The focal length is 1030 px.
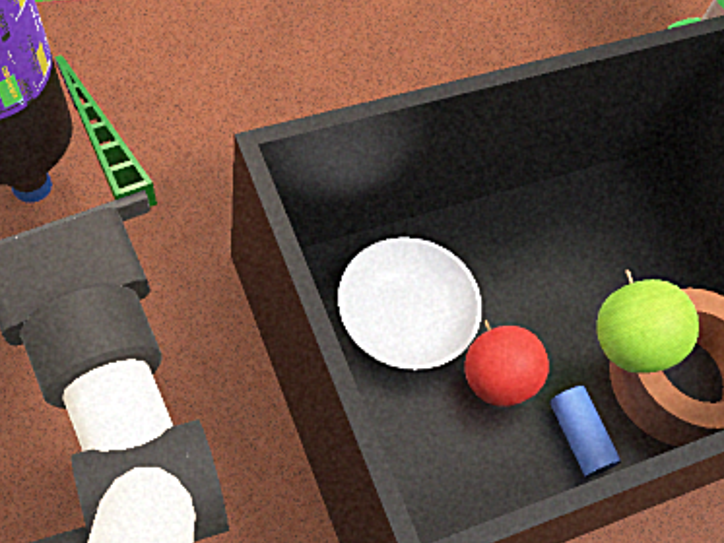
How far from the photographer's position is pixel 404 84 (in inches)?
36.25

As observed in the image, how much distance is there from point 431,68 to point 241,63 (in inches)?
6.70

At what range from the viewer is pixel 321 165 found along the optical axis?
72.4cm

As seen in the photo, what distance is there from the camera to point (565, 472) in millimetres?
771

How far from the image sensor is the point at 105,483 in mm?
527

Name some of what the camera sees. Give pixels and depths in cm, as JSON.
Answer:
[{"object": "bowl", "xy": [410, 303], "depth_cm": 81.4}, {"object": "cylinder", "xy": [585, 431], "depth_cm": 75.8}]

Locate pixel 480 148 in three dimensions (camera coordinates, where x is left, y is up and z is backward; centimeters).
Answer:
(-9.2, 9.5, -79.2)

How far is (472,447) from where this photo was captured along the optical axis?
77.0 cm

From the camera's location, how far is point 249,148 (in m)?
0.67

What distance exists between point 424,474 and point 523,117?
277 millimetres

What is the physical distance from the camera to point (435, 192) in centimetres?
83.2

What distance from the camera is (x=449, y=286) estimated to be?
81.8 centimetres

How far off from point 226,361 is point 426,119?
236 millimetres

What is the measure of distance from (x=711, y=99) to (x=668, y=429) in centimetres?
26.6

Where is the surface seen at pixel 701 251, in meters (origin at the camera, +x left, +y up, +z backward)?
(-0.293, 0.017, -0.877)
